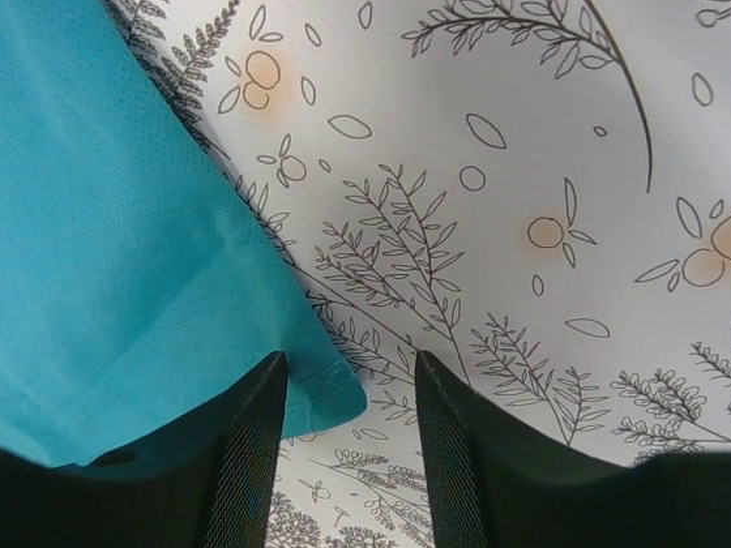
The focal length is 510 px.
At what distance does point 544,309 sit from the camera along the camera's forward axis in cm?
13.5

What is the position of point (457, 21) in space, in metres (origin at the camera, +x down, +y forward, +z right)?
(-0.053, 0.110, 0.019)

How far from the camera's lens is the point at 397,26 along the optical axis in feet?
0.370

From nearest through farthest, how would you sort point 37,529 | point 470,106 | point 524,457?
1. point 37,529
2. point 524,457
3. point 470,106

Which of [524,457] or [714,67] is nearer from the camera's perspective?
[524,457]

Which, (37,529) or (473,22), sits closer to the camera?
(37,529)

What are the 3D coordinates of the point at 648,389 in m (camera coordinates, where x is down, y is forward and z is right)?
(0.031, 0.139, 0.077)

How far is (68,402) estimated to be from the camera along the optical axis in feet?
0.615

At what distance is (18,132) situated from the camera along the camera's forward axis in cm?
14.5

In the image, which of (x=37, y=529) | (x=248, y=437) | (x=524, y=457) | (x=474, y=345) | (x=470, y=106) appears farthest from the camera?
(x=474, y=345)

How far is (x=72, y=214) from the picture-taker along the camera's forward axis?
0.152m

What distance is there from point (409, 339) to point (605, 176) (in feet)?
0.217

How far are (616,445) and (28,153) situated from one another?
0.193m

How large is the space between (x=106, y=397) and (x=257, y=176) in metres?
0.107

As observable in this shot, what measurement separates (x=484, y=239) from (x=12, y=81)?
0.440 feet

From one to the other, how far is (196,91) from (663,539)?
130 mm

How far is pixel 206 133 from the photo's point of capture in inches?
5.25

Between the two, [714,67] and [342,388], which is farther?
[342,388]

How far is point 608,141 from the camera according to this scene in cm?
11.4

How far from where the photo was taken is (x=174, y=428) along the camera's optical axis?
0.087m

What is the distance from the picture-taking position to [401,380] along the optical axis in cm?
15.6

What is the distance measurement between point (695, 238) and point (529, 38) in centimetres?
5.9

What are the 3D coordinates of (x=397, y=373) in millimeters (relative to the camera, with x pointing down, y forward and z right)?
(30, 155, 10)
